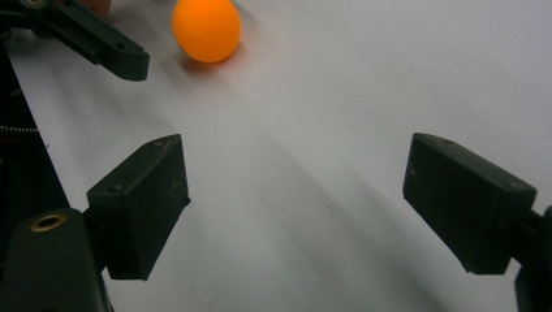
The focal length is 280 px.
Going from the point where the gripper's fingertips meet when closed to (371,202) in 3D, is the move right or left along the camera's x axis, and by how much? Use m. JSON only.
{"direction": "right", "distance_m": 0.033}

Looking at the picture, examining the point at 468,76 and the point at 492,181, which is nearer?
the point at 492,181

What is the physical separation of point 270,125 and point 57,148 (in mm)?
137

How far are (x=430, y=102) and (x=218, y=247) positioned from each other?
0.12 metres

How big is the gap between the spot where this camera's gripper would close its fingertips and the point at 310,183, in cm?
2.4

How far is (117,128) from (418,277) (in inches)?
7.04

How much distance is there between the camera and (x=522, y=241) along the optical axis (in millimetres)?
61

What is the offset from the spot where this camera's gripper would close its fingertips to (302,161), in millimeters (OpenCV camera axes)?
(5, -4, 28)

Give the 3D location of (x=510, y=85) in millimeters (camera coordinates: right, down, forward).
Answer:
(113, -34, 135)

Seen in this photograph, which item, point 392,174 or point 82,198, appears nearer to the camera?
point 392,174

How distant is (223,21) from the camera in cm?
15.6

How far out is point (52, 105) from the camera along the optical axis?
19.6cm

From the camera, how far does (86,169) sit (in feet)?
0.54

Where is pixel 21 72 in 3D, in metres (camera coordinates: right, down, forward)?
(-0.201, -0.066, 0.223)

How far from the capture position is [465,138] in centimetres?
12.8

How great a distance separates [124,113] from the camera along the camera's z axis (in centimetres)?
17.9

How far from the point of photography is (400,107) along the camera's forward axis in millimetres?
142

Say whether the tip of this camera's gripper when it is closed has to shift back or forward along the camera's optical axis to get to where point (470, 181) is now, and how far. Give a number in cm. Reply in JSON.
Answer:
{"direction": "back", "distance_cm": 4.4}

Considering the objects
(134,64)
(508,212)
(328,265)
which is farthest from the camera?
(134,64)

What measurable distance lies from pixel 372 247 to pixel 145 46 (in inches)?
7.87

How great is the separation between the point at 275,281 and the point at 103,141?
134 millimetres

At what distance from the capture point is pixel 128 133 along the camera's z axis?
0.562 ft

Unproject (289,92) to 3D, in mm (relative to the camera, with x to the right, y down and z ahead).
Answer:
(8, -36, 160)

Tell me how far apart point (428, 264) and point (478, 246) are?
1.95 inches

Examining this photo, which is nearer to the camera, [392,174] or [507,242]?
[507,242]

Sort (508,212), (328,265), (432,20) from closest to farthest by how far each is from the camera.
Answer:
1. (508,212)
2. (328,265)
3. (432,20)

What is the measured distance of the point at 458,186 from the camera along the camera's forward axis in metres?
0.07
